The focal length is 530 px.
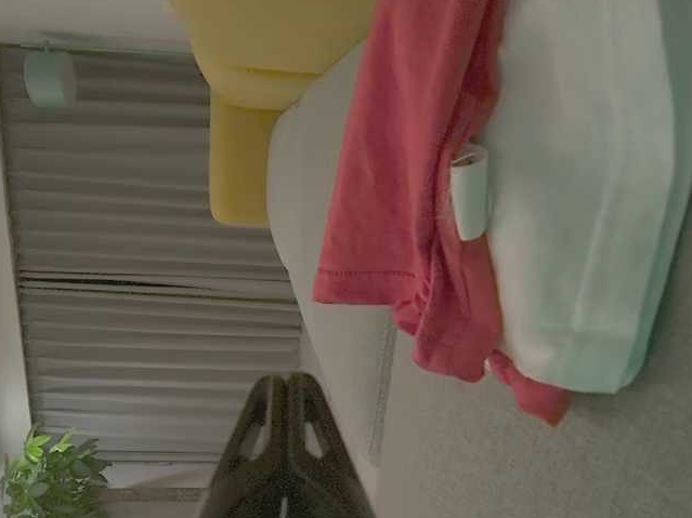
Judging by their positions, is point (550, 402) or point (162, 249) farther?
point (162, 249)

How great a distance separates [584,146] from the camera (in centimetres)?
17.0

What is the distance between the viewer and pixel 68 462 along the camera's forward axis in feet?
10.449

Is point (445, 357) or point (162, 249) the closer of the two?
point (445, 357)

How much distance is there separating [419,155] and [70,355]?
4.056 m

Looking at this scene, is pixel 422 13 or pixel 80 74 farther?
pixel 80 74

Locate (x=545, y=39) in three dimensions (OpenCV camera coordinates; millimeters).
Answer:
(56, -61, 170)

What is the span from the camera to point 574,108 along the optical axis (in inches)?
6.69

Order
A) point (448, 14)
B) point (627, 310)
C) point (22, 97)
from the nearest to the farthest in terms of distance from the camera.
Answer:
point (627, 310) → point (448, 14) → point (22, 97)

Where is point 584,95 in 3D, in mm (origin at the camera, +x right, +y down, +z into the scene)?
(66, -45, 166)

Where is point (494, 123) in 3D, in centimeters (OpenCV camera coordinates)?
(4.7, -4.3, 18.8)

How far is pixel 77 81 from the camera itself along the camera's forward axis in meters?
3.326

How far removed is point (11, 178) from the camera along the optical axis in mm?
3353

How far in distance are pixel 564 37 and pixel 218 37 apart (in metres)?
1.105

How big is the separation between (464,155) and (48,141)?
3784 millimetres

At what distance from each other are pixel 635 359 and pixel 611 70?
7.8 cm

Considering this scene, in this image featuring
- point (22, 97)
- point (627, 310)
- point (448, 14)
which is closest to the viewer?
point (627, 310)

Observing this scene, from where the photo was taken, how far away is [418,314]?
0.682 ft

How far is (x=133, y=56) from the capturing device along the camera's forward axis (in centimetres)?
336.7

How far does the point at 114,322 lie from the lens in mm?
3657

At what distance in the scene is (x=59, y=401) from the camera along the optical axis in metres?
3.674

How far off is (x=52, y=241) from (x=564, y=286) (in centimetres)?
388.8
